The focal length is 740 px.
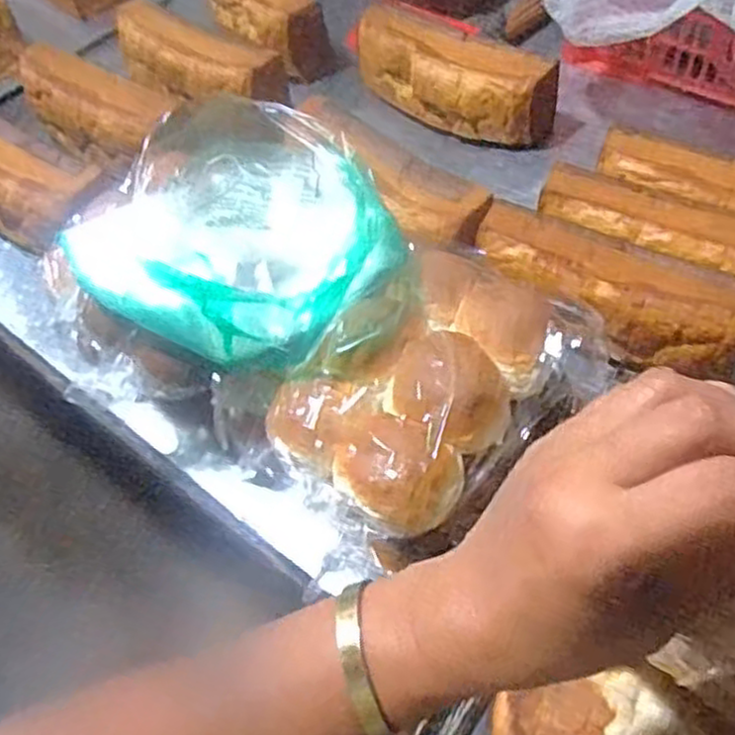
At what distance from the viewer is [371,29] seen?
766 mm

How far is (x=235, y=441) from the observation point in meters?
0.540

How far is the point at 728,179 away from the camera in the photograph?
1.933ft

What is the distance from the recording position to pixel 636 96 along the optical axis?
0.787 m

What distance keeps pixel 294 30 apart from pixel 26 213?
1.130 ft

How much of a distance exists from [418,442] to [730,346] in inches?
10.29

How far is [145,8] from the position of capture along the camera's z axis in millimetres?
806

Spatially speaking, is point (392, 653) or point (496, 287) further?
point (496, 287)

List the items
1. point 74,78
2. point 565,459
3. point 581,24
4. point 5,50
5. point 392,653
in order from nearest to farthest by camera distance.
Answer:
point 565,459, point 392,653, point 581,24, point 74,78, point 5,50

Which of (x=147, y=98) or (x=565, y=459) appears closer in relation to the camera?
(x=565, y=459)

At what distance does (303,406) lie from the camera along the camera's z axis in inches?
17.45

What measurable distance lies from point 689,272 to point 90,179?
0.503 m

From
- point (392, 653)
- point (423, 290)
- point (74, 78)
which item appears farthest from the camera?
point (74, 78)

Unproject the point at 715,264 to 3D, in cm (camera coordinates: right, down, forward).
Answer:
(26.1, -7.7, 54.8)

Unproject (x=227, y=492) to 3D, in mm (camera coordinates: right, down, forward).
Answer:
(-107, 95, 574)

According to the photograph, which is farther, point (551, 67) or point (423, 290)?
point (551, 67)

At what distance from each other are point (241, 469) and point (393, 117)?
432mm

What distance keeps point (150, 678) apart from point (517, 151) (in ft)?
1.984

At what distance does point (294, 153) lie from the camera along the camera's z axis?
18.95 inches

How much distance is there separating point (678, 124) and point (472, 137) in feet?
0.739

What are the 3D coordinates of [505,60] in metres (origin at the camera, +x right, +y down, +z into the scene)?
(0.135, -0.299, 0.719)

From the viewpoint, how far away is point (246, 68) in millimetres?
731

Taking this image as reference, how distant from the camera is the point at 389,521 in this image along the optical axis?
1.329 ft
